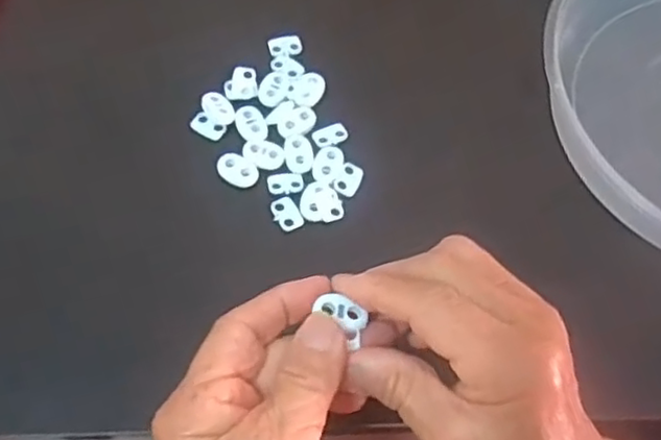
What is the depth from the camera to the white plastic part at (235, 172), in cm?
36.2
